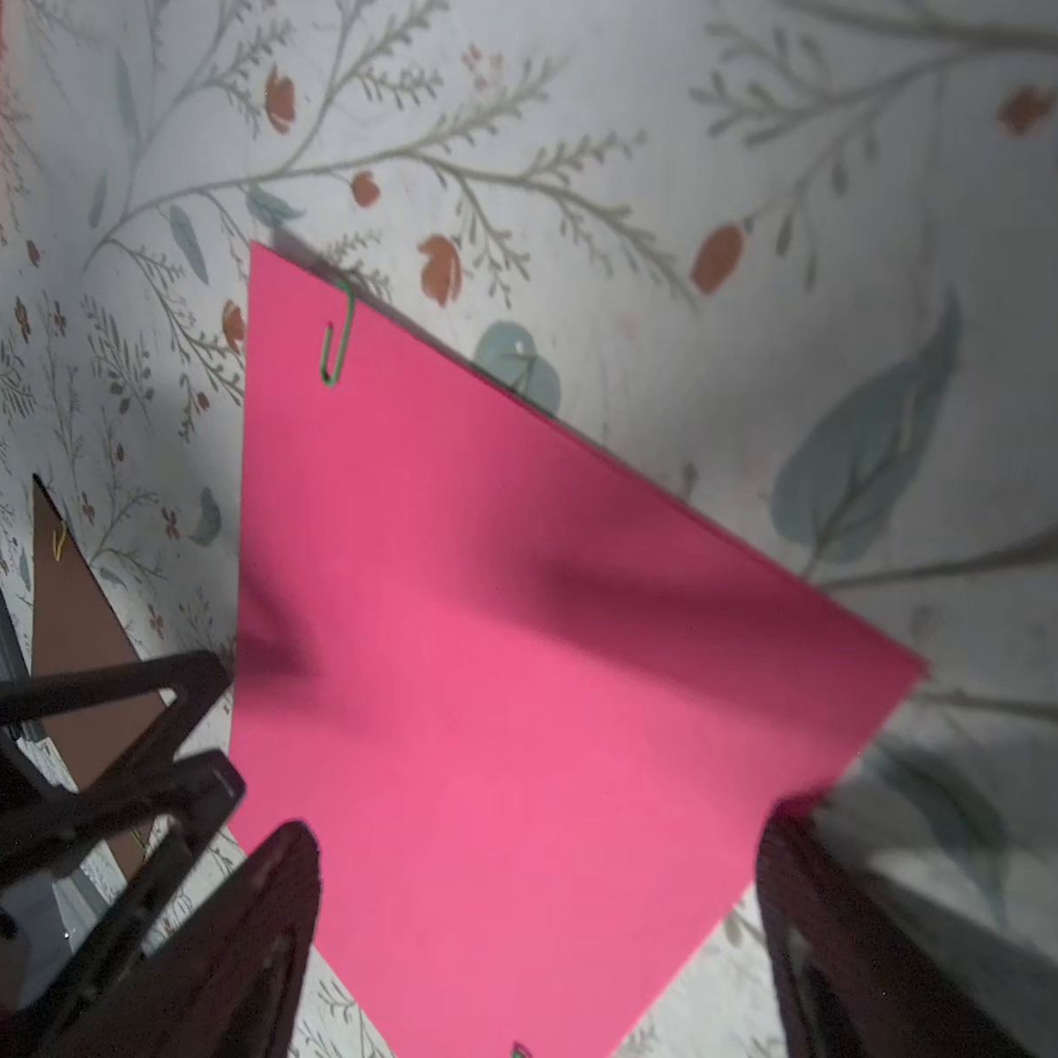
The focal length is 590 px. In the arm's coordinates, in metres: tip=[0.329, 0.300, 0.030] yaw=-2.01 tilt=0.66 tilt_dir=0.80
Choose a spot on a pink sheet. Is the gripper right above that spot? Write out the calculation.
Pink sheet: at (547, 689)
Going straight down, the gripper lands at: (615, 785)
Error right in the image ≈ -0.015 m
Error up in the image ≈ 0.014 m
Image right, in the arm's axes = (cos(yaw), sin(yaw)) = (cos(-2.01), sin(-2.01)) = (-0.425, -0.905)
Image up, in the arm's axes = (-sin(yaw), cos(yaw)) = (0.905, -0.425)
Move = error right · image right + error up · image up = -0.015 · (-0.425, -0.905) + 0.014 · (0.905, -0.425) = (0.019, 0.008) m
Target = tip + move = (0.329, 0.300) + (0.019, 0.008) = (0.348, 0.308) m
Distance to move = √(0.019² + 0.008²) = 0.021 m
Lined up (within 0.02 m)? 0.021 ≥ 0.02, so no
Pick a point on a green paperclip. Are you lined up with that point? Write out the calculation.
Green paperclip: at (329, 376)
Going straight down, the gripper lands at: (615, 785)
Error right in the image ≈ -0.075 m
Error up in the image ≈ 0.068 m
Image right, in the arm's axes = (cos(yaw), sin(yaw)) = (cos(-2.01), sin(-2.01)) = (-0.425, -0.905)
Image up, in the arm's axes = (-sin(yaw), cos(yaw)) = (0.905, -0.425)
Move = error right · image right + error up · image up = -0.075 · (-0.425, -0.905) + 0.068 · (0.905, -0.425) = (0.093, 0.039) m
Target = tip + move = (0.329, 0.300) + (0.093, 0.039) = (0.422, 0.339) m
Distance to move = √(0.093² + 0.039²) = 0.101 m
Lined up (within 0.02 m)? 0.101 ≥ 0.02, so no
